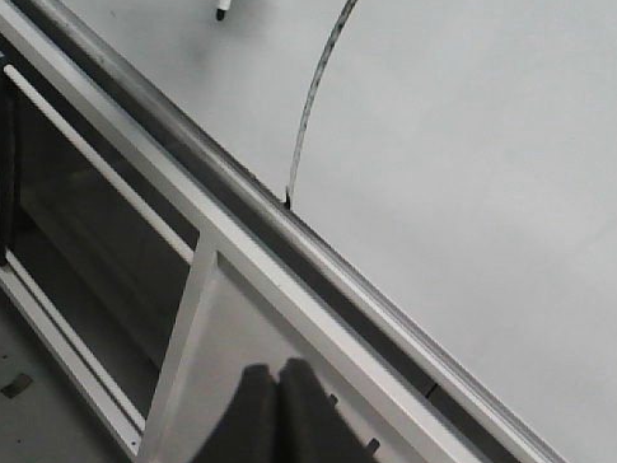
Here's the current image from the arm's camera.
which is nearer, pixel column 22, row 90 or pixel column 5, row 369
pixel column 22, row 90
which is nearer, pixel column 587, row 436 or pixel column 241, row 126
pixel column 587, row 436
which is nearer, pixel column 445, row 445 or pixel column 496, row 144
pixel column 496, row 144
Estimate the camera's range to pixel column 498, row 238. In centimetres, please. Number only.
29.8
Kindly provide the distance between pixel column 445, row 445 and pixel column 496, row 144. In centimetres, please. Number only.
18.2
